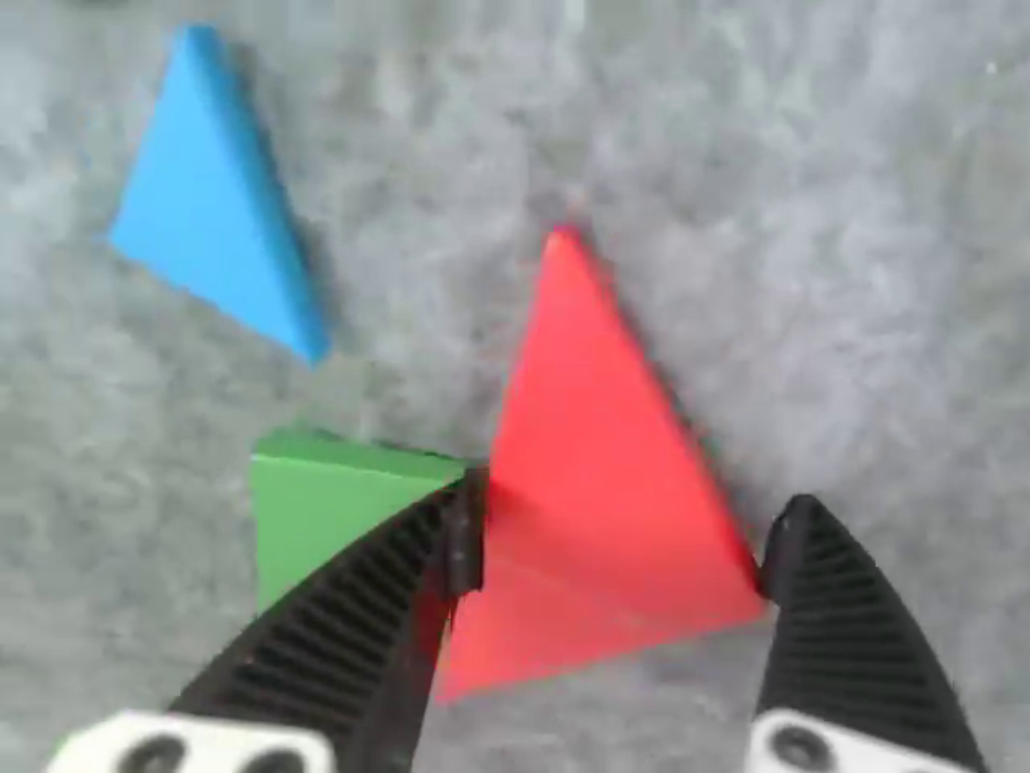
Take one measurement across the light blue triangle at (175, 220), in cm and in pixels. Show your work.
True size ≈ 2.7 cm
Edges: (111, 242), (280, 184)
Apparent size = √((280 − 111)² + (242 − 184)²) = 179 px
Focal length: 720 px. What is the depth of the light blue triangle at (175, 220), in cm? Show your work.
Depth = focal length × true size / apparent size = 720 × 2.7 / 179 = 10.9 cm
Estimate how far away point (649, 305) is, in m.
0.113
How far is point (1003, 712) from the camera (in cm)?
14.1
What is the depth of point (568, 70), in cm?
9.9
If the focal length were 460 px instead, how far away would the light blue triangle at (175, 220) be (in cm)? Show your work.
Depth = focal length × true size / apparent size = 460 × 2.7 / 179 = 6.9 cm
